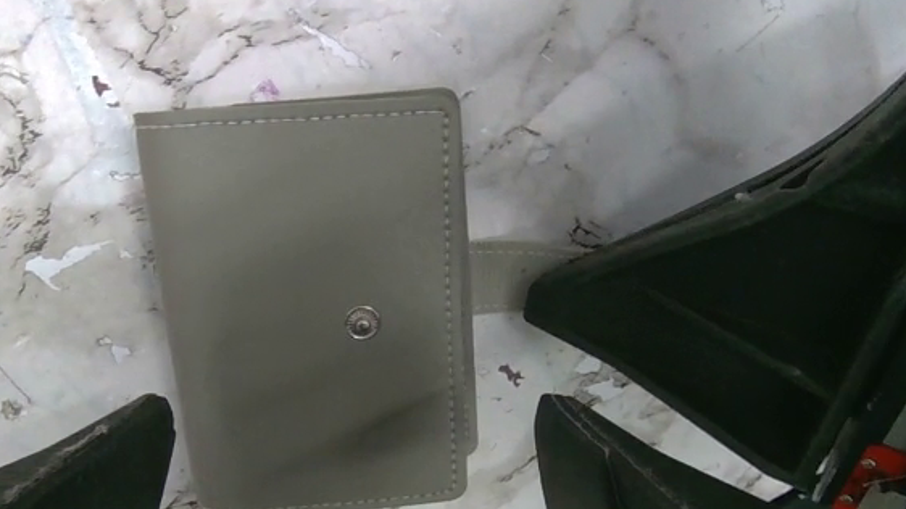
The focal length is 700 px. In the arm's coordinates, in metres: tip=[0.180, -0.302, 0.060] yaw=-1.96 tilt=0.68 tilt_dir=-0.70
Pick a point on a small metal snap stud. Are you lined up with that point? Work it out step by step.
Small metal snap stud: pixel (358, 321)
Spot straight below the gripper: (334, 372)
Offset right in the picture ≈ 0.006 m
Offset up in the picture ≈ 0.012 m
Picture right, in the arm's axes = (cos(yaw), sin(yaw)) = (cos(-1.96), sin(-1.96)) = (-0.379, -0.925)
Picture up, in the arm's axes = (-sin(yaw), cos(yaw)) = (0.925, -0.379)
Move = offset right × picture right + offset up × picture up = 0.006 × (-0.379, -0.925) + 0.012 × (0.925, -0.379) = (0.009, -0.010) m
Goal = tip + move = (0.180, -0.302) + (0.009, -0.010) = (0.189, -0.312) m
Distance to move = √(0.009² + (-0.010)²) = 0.013 m
Lined up (within 0.02 m)? 0.013 < 0.02, so yes
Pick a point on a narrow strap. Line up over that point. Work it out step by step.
Narrow strap: pixel (498, 274)
Spot straight below the gripper: (334, 372)
Offset right in the picture ≈ 0.052 m
Offset up in the picture ≈ 0.019 m
Picture right, in the arm's axes = (cos(yaw), sin(yaw)) = (cos(-1.96), sin(-1.96)) = (-0.379, -0.925)
Picture up, in the arm's axes = (-sin(yaw), cos(yaw)) = (0.925, -0.379)
Move = offset right × picture right + offset up × picture up = 0.052 × (-0.379, -0.925) + 0.019 × (0.925, -0.379) = (-0.002, -0.055) m
Goal = tip + move = (0.180, -0.302) + (-0.002, -0.055) = (0.178, -0.357) m
Distance to move = √((-0.002)² + (-0.055)²) = 0.055 m
Lined up before moving (within 0.02 m)? 0.055 ≥ 0.02, so no
